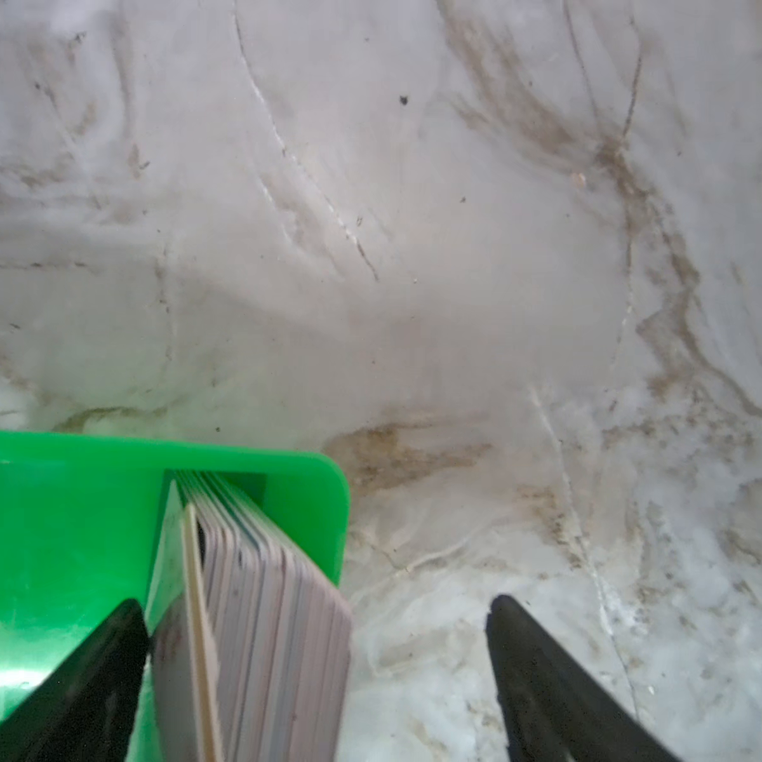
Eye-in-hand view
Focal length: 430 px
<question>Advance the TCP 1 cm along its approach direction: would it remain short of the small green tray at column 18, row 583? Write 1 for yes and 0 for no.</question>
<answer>1</answer>
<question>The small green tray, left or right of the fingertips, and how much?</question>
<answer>left by 8.5 cm</answer>
